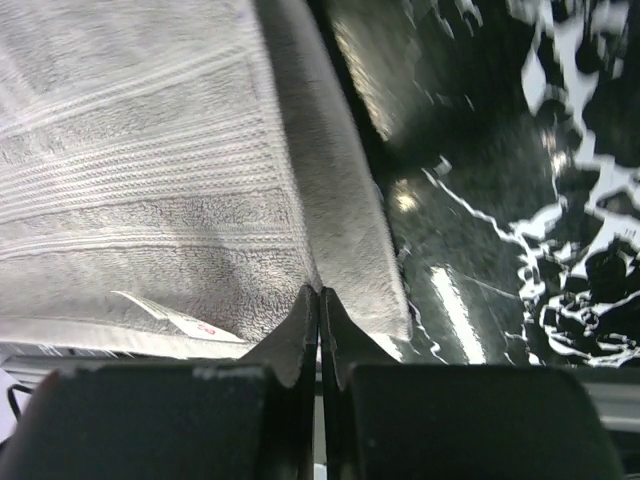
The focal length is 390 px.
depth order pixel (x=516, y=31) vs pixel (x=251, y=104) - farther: pixel (x=251, y=104)
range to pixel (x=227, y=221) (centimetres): 19.8
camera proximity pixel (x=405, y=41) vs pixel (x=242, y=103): pixel (x=405, y=41)
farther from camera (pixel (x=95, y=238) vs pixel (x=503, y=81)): pixel (x=95, y=238)
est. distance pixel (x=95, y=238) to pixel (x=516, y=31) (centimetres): 24.0
